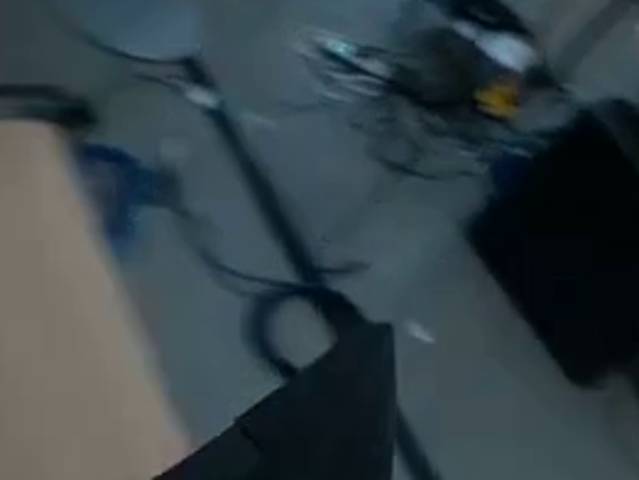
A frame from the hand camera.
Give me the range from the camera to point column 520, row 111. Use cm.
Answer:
261.8 centimetres
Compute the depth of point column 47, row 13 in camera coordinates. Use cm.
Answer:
199.2 centimetres
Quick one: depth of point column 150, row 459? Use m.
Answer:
0.475 metres
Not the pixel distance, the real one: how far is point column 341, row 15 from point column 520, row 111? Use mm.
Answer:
681 millimetres
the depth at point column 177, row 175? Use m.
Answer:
1.885 metres
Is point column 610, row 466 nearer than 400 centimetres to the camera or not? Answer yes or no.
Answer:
yes
